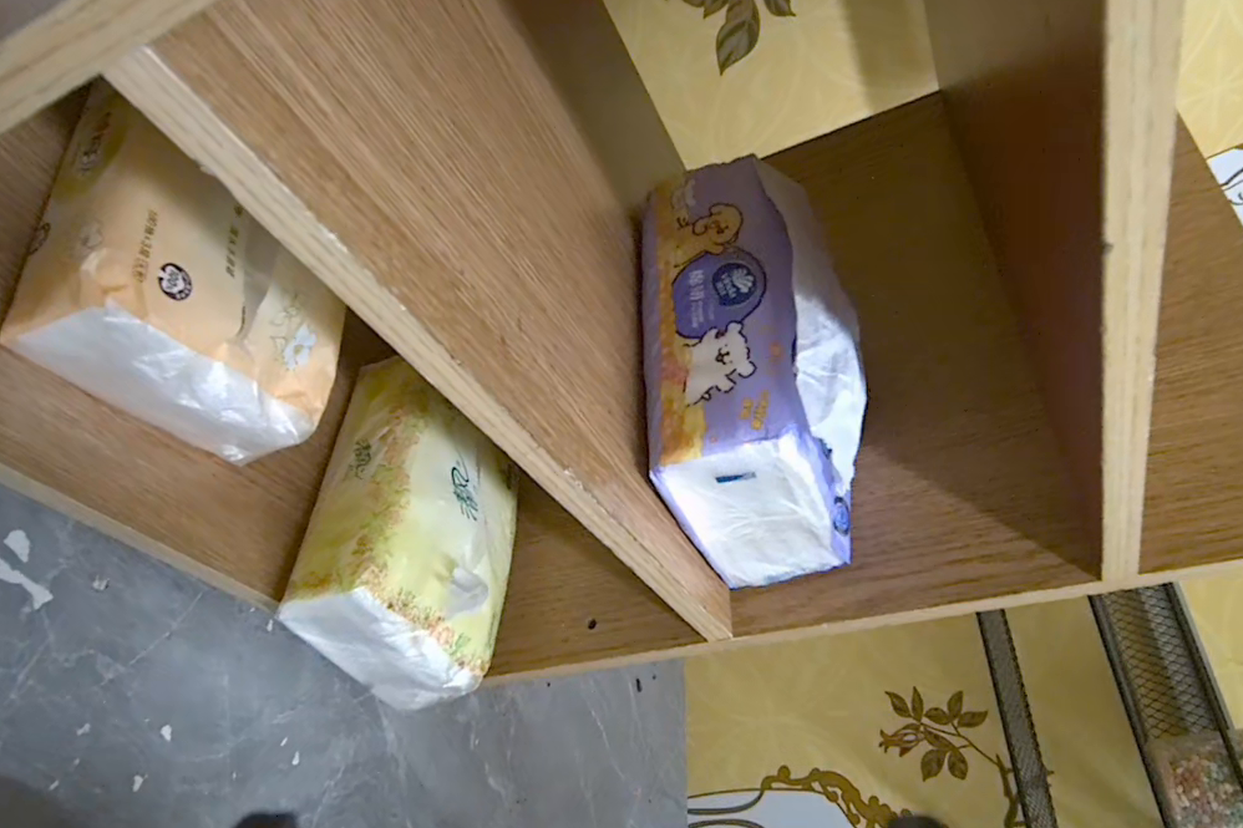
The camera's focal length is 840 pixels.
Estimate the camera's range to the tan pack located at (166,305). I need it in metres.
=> about 0.256 metres
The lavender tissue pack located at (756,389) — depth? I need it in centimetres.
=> about 28.6 centimetres
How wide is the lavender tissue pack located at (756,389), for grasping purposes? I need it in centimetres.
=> about 7.5 centimetres
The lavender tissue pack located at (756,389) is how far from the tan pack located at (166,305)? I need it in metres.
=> about 0.191 metres
